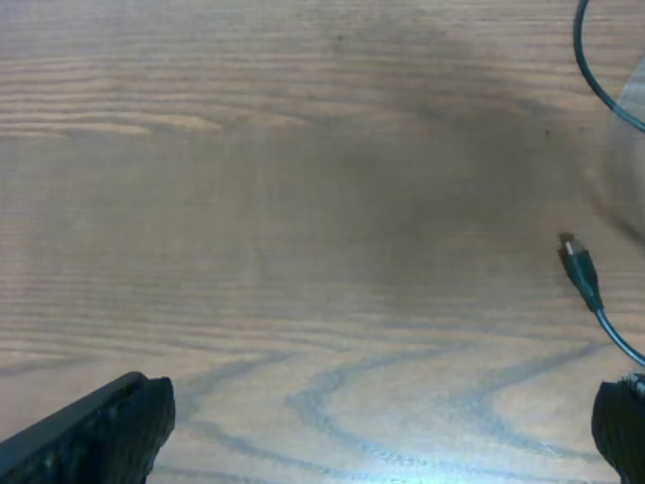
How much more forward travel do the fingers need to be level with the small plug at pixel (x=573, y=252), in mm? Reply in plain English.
The approach-axis offset between the TCP and the small plug at pixel (x=573, y=252) is 242 millimetres.

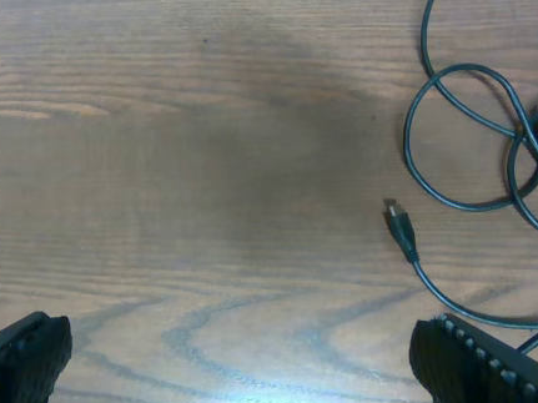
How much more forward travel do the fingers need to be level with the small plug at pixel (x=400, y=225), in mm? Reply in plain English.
The approach-axis offset between the TCP and the small plug at pixel (x=400, y=225) is 233 millimetres.

